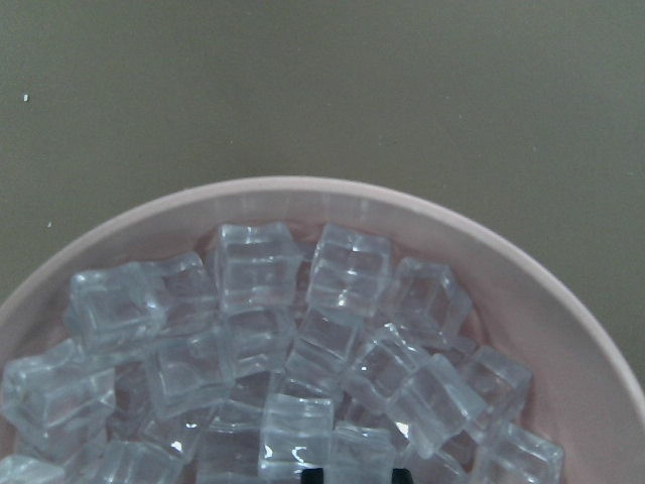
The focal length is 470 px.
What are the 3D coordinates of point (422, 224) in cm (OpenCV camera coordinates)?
(2.7, -0.5, 12.6)

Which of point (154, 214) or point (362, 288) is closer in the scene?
point (154, 214)

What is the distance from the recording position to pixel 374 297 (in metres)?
0.155

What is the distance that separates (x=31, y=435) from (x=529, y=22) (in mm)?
249

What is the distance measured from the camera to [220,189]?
117mm

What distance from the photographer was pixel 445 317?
0.154 metres

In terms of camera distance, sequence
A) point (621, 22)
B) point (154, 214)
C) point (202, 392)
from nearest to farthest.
point (154, 214) → point (202, 392) → point (621, 22)

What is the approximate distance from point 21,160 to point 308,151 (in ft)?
0.445

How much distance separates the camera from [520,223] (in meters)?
0.214

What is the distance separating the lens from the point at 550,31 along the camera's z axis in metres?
0.213

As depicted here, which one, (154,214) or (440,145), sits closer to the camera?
(154,214)

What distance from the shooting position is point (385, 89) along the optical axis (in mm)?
216

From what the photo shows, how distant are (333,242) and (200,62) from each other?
0.123m

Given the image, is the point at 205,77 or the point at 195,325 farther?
the point at 205,77

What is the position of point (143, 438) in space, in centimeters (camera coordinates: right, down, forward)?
(-6.0, 6.5, 15.7)

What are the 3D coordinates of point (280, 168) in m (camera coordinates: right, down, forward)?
(-0.020, -0.035, 0.217)

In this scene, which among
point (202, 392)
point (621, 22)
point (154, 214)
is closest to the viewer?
point (154, 214)

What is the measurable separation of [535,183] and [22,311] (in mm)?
203

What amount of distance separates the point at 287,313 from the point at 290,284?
0.010m

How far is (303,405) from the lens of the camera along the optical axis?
15.9 centimetres

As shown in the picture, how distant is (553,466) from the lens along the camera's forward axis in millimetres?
154

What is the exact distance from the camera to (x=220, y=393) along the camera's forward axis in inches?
6.11

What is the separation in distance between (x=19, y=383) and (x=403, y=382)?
4.57 inches
